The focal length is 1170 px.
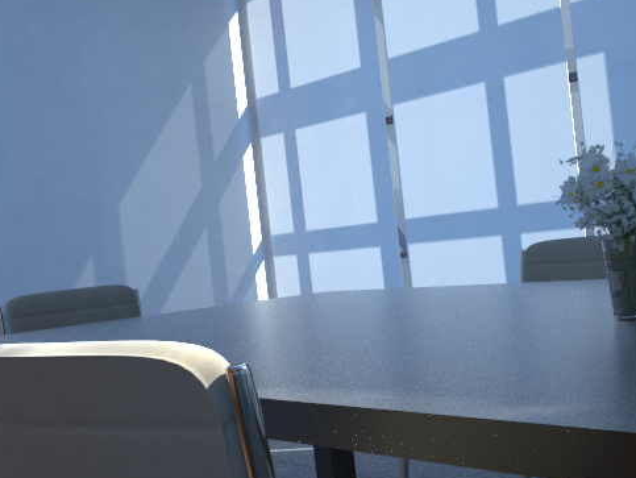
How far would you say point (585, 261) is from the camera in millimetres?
3707

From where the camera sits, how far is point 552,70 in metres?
5.49

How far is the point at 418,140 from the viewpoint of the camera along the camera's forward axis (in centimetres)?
625

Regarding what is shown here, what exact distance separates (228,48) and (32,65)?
136 cm

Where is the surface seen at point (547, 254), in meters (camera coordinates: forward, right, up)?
(3.83, 0.73, -0.05)

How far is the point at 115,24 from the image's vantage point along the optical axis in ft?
22.8

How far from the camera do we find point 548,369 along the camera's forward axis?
1477 millimetres

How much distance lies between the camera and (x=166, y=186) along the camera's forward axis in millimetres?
7096

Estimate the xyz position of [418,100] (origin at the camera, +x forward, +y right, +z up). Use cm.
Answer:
(622, 52, 73)

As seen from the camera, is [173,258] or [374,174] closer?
[374,174]

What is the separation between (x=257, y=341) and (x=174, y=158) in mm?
4911

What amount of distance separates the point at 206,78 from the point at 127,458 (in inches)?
251

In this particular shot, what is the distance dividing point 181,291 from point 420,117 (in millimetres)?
1898

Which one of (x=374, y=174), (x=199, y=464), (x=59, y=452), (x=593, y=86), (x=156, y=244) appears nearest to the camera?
(x=199, y=464)

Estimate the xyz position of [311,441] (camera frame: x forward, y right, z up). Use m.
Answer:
(1.38, -0.01, -0.24)

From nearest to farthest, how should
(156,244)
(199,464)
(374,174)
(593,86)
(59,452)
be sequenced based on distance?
(199,464)
(59,452)
(593,86)
(374,174)
(156,244)

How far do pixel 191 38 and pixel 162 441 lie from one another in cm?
641

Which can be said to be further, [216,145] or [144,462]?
[216,145]

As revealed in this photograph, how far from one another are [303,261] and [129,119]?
4.48 ft

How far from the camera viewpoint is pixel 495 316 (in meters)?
2.38

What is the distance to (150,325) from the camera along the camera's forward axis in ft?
10.7

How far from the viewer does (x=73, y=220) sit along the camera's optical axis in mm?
6708

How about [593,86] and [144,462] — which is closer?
[144,462]
